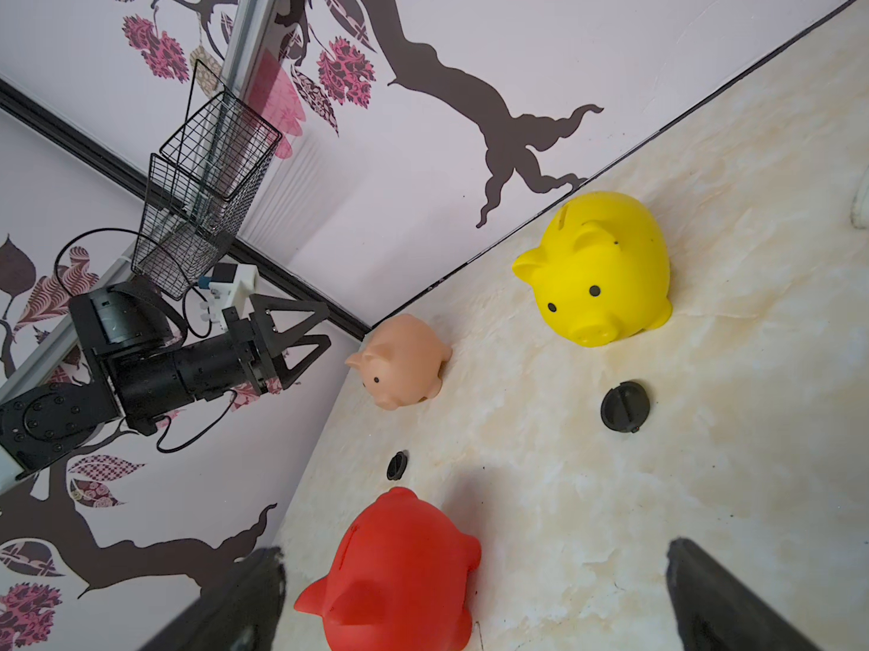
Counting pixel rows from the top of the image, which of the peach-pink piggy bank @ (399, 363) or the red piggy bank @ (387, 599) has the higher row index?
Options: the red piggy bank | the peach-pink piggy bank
the red piggy bank
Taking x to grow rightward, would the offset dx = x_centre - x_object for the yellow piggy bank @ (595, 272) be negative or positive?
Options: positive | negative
negative
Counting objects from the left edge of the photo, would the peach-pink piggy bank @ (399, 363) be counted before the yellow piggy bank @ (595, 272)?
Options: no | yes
yes
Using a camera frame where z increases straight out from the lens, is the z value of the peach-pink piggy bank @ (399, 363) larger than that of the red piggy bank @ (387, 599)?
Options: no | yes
yes
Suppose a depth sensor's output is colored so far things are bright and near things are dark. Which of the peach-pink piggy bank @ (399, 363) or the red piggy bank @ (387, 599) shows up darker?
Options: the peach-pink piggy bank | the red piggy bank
the red piggy bank
